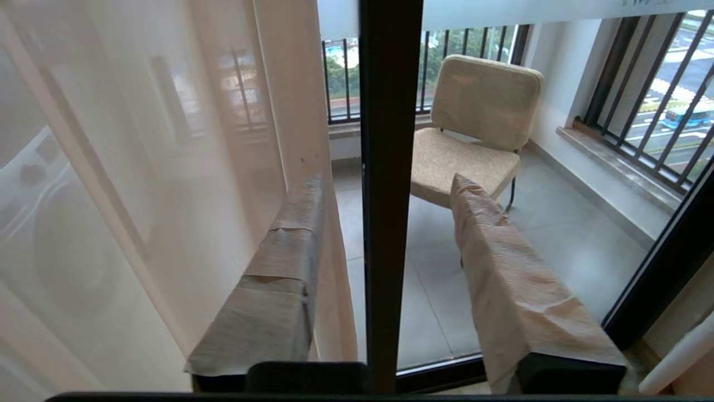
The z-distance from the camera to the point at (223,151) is 40 centimeters.
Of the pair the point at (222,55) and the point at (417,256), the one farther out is the point at (417,256).
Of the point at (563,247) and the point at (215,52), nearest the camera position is the point at (215,52).
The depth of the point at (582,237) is 162 centimeters.
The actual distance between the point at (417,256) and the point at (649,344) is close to 84 centimeters.
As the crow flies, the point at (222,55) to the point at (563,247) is 162 centimeters.
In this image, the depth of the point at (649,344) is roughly 122 centimeters.
